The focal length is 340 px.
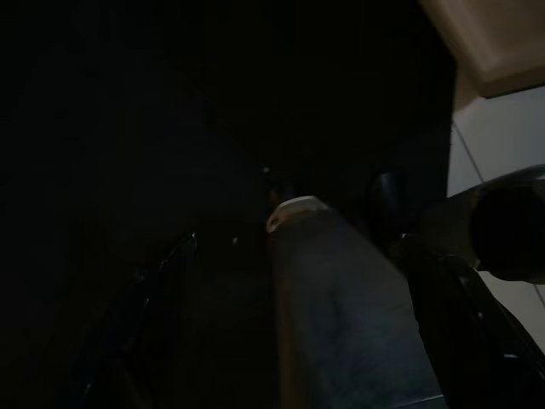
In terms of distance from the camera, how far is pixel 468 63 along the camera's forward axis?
0.595 metres

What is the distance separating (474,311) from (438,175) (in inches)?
25.11

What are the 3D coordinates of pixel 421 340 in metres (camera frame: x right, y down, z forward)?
(0.039, 0.038, 0.093)

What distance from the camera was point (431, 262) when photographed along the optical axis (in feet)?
0.287

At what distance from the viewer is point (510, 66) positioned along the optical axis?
53.1 cm

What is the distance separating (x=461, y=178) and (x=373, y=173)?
0.178 metres

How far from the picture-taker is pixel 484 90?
1.936 feet

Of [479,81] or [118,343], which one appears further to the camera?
[479,81]

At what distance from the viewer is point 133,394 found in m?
0.065

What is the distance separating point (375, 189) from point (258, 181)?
0.713ft

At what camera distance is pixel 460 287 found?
0.076m

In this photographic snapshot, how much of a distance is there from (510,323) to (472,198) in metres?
0.354

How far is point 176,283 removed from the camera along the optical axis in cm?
8.9

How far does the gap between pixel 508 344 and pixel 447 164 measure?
0.652 m

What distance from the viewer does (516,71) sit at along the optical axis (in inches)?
20.47

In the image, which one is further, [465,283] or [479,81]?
[479,81]

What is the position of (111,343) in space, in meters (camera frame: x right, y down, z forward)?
(-0.031, 0.027, 0.064)

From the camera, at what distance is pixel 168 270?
0.085 metres

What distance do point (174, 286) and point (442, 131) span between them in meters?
0.657

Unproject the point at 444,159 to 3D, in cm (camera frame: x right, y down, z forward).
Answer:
(31.4, -8.1, 64.4)
